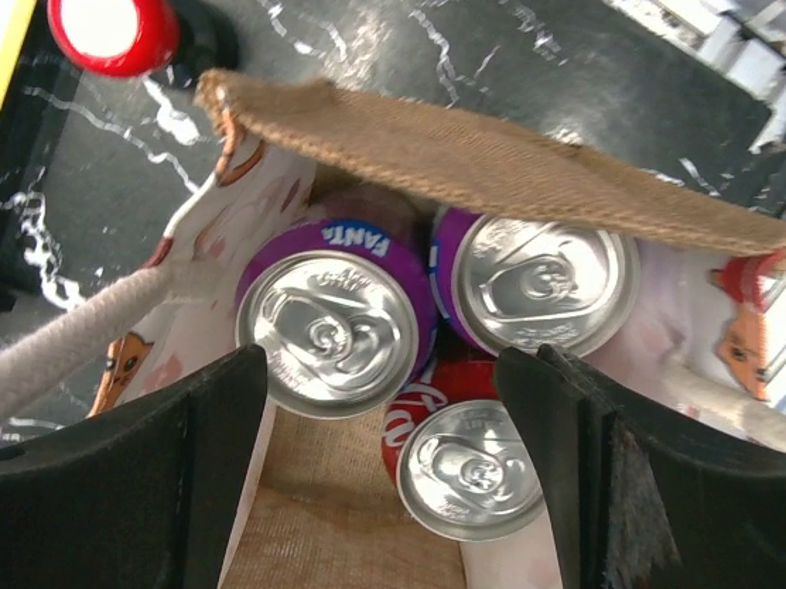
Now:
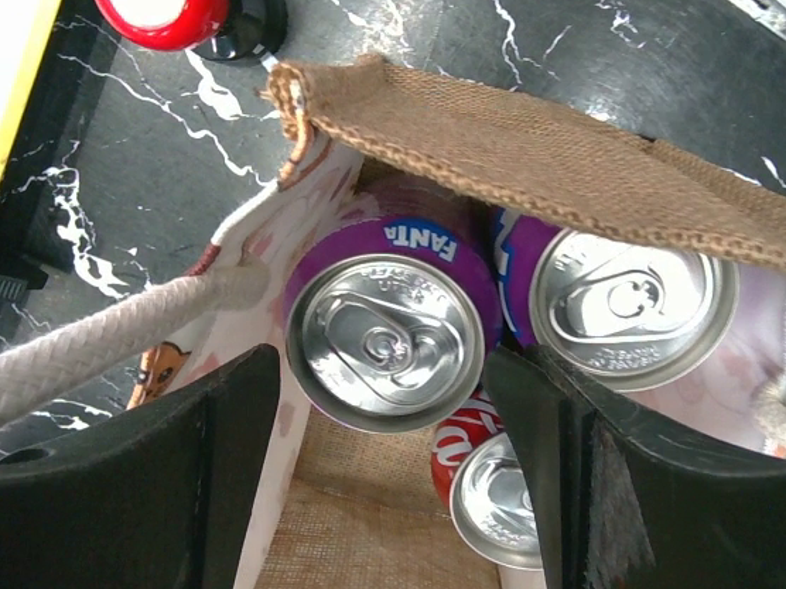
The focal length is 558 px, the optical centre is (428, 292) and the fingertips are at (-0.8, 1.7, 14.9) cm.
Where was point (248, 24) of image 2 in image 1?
[201, 55]
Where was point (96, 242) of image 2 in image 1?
[63, 264]
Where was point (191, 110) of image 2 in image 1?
[151, 137]
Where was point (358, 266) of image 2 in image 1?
[299, 263]
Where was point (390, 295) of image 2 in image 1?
[329, 289]
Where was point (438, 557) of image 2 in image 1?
[403, 550]
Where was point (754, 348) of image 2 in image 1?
[661, 321]
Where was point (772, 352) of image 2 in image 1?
[674, 322]
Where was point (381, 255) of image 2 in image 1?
[318, 252]
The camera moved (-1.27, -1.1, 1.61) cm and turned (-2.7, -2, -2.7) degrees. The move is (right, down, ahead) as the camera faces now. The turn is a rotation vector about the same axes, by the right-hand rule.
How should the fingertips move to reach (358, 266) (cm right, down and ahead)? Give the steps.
In image 1: (299, 263)
Lens distortion: small
Corrected for the turn = (299, 263) rotated by (2.7, 2, 2.7) degrees = (321, 231)
Shift in x = 321 - 358 = -37 px
Pixels from centre = 321 - 428 = -107 px
Depth = (focal length × move right - pixels from centre × move ahead) / shift = (558 × (-1.27) - (-107) × 1.61) / (-37) = (-708.66 - (-172.27)) / (-37) = -536.39 / (-37) = 14.5 cm
Right of the camera = (x - centre x) × depth / focal length = (358 - 428) × 14.5 / 558 = -1.8 cm
Down from the camera = (y - centre y) × depth / focal length = (266 - 292) × 14.5 / 558 = -0.7 cm
From the fingertips = (right, down, depth) - fingertips = (-1.8, -0.7, 14.5) - (-0.8, 1.7, 14.9) = (-1.0, -2.4, -0.4) cm
Between the fingers? no
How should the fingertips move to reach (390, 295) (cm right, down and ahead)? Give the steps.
In image 1: (329, 289)
Lens distortion: small
Corrected for the turn = (329, 289) rotated by (2.7, 2, 2.7) degrees = (350, 259)
Shift in x = 350 - 390 = -40 px
Pixels from centre = 350 - 428 = -78 px
Depth = (focal length × move right - pixels from centre × move ahead) / shift = (558 × (-1.27) - (-78) × 1.61) / (-40) = (-708.66 - (-125.58)) / (-40) = -583.08 / (-40) = 14.6 cm
Right of the camera = (x - centre x) × depth / focal length = (390 - 428) × 14.6 / 558 = -1.0 cm
Down from the camera = (y - centre y) × depth / focal length = (295 - 292) × 14.6 / 558 = 0.1 cm
From the fingertips = (right, down, depth) - fingertips = (-1.0, 0.1, 14.6) - (-0.8, 1.7, 14.9) = (-0.2, -1.6, -0.3) cm
Between the fingers? maybe
